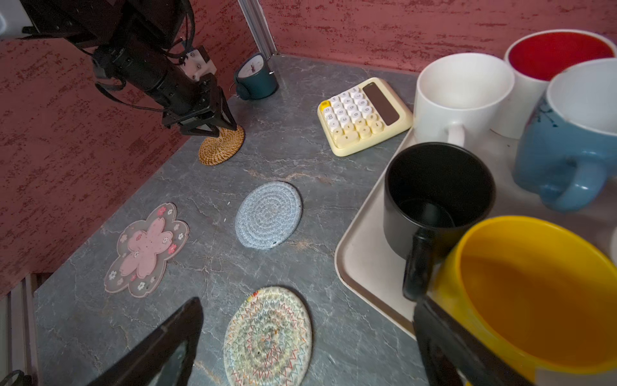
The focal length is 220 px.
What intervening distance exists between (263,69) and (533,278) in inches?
19.48

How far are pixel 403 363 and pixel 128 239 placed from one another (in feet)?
1.520

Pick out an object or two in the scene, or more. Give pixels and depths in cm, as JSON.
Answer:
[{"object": "small teal clock", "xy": [255, 76], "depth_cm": 46.0}, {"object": "yellow cup", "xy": [534, 293], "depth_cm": 16.7}]

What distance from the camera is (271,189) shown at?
352 millimetres

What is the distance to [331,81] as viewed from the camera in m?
0.459

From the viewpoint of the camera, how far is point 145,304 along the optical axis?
320 millimetres

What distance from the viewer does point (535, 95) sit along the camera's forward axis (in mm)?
221

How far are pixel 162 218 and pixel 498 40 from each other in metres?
0.605

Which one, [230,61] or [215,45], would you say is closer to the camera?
[215,45]

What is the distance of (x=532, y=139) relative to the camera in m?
0.198

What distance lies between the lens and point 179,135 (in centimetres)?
55.6

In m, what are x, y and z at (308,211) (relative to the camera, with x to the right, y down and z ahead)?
(0.005, 0.034, 0.319)

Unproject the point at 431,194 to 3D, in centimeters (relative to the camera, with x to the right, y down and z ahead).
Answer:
(14.7, 0.8, 25.2)

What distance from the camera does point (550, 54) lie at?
0.244 m

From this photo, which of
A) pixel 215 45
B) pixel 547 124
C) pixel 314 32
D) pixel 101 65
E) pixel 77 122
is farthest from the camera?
pixel 215 45

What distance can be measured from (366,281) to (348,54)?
1.498 ft

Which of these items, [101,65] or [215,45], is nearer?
[101,65]

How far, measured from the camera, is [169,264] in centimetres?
34.4
